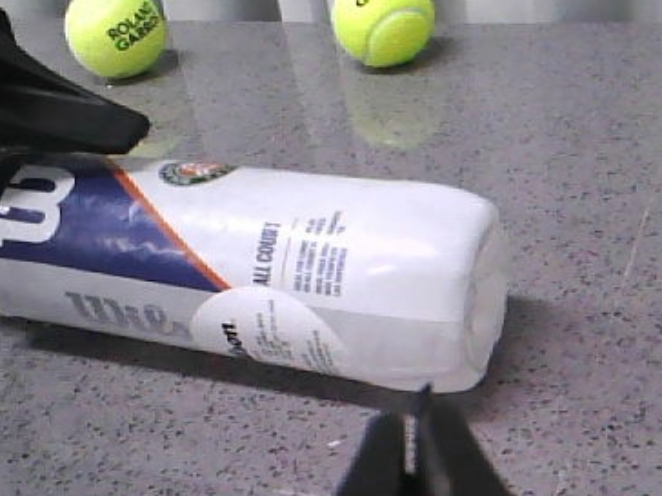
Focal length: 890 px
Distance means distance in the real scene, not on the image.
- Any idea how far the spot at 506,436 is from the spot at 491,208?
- 7.9 cm
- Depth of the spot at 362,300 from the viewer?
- 29.9 cm
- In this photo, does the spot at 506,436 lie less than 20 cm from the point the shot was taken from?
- no
